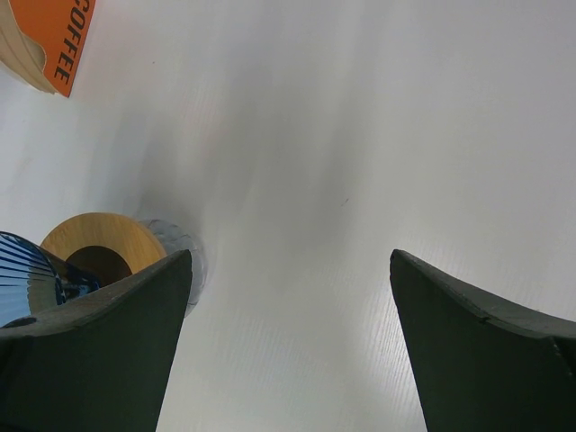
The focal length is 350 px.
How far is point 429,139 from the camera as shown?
1.090 ft

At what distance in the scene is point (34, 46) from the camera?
1.164ft

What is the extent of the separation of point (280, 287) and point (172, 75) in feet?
0.846

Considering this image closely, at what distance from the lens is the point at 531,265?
0.311m

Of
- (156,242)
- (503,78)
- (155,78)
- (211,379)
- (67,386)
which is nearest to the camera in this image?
(67,386)

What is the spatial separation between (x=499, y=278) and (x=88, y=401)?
13.14 inches

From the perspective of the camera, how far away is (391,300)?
331 millimetres

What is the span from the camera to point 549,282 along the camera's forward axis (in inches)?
12.11

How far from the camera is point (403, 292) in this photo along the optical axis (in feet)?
0.431

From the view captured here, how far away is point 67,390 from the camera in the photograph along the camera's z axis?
68 mm

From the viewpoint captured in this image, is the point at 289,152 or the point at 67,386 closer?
the point at 67,386

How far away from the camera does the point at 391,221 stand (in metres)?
0.335

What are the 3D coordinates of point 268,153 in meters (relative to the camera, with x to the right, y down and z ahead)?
(-0.024, -0.066, 0.360)

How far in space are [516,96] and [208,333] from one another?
375 millimetres

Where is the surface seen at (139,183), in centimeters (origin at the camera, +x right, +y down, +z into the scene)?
(-16.8, -3.9, 38.4)

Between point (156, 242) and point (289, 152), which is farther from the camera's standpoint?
point (289, 152)

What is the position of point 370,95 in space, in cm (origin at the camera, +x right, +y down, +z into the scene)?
(7.7, -12.0, 34.4)

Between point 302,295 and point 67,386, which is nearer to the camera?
point 67,386

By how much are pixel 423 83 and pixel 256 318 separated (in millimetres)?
282

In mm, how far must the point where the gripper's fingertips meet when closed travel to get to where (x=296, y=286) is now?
205

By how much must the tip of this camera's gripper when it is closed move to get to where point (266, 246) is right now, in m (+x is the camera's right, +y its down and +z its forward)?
(-0.024, 0.011, 0.206)

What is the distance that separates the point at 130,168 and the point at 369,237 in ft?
0.879

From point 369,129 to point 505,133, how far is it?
0.123 meters

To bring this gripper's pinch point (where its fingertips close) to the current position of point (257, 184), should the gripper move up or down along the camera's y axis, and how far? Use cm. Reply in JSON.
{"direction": "up", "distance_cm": 5.1}

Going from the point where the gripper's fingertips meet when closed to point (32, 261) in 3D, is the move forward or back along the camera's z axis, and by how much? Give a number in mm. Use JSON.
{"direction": "forward", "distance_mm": 79}

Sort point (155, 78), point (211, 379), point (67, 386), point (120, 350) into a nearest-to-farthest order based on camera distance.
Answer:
point (67, 386) → point (120, 350) → point (211, 379) → point (155, 78)

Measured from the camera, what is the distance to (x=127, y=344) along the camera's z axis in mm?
92
